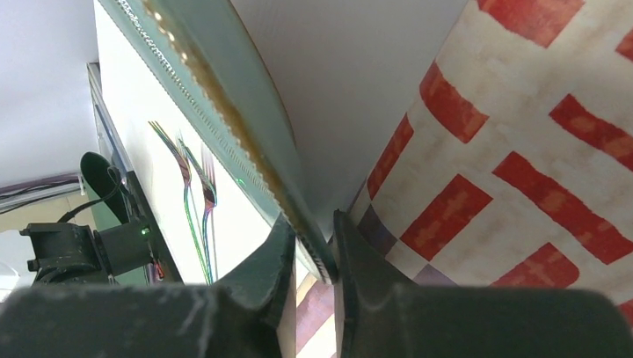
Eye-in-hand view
Q: In this image, which is closer: the spot at (379, 10) or the spot at (458, 120)?
A: The spot at (458, 120), by the look of it.
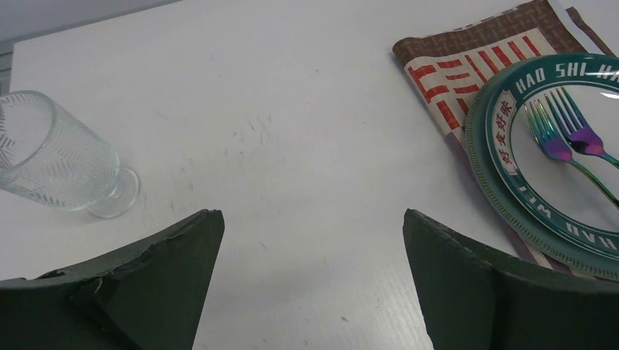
Q: In this image, which is closer: the spot at (593, 84) or the spot at (351, 335)?
A: The spot at (351, 335), by the look of it.
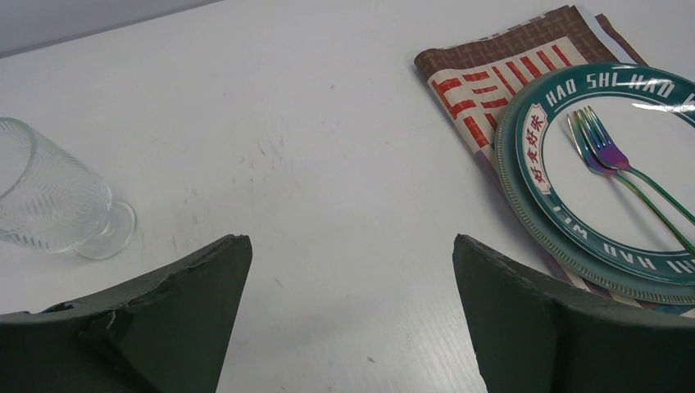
Q: In this image, which is closer: the spot at (159, 275) or the spot at (597, 22)?
A: The spot at (159, 275), by the look of it.
